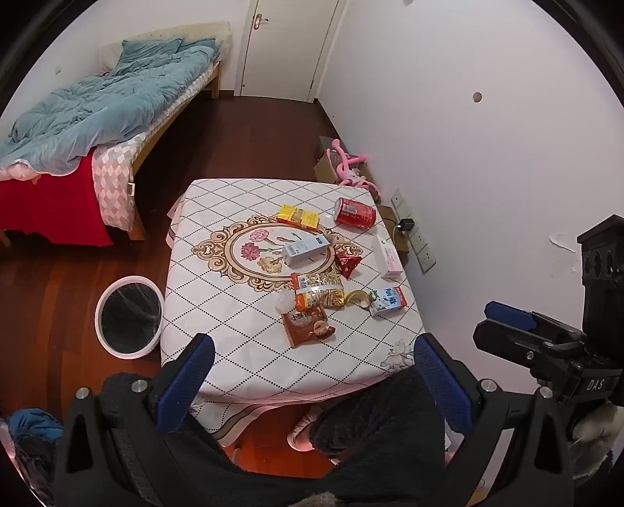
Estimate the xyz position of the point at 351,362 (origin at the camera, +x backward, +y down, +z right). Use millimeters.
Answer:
(-432, 187, 71)

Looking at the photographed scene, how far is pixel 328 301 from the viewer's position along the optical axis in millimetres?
474

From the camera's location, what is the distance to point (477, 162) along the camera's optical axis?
62.6 centimetres

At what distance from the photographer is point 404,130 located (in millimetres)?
980

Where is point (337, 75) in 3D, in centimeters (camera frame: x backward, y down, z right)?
(-168.7, -173.5, 21.2)

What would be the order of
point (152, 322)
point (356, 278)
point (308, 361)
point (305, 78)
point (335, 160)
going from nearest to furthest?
point (308, 361) → point (356, 278) → point (152, 322) → point (335, 160) → point (305, 78)

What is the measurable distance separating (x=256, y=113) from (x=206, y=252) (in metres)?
1.988

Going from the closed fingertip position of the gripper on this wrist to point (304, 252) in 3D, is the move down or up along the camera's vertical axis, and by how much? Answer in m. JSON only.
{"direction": "up", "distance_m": 0.060}

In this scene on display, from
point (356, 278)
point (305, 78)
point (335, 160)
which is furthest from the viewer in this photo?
point (305, 78)

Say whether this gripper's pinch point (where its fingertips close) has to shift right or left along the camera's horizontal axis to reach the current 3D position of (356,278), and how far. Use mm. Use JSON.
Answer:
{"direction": "right", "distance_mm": 96}

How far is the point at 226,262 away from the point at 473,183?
80.4cm

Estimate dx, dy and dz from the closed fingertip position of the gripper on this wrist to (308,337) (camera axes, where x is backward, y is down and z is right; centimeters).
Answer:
(-29.7, 10.0, -1.2)

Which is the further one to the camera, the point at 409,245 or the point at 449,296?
the point at 409,245

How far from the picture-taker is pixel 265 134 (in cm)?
165.5

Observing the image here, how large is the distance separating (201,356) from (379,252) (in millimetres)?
533

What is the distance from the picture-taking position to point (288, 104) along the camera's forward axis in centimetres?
217.3

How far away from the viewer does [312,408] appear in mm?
698

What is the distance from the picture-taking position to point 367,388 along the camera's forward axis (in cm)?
47.8

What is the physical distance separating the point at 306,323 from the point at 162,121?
3.388 ft

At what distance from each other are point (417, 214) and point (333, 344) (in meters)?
0.759

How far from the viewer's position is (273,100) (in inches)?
85.34

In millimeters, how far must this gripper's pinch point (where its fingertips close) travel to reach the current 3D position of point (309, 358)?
319

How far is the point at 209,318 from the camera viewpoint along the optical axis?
1.349ft

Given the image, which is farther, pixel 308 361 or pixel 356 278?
pixel 356 278

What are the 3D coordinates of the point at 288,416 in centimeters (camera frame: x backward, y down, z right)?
(-70.2, 52.2, -9.1)

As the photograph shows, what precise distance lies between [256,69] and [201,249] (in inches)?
97.57

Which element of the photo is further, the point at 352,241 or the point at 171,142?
the point at 171,142
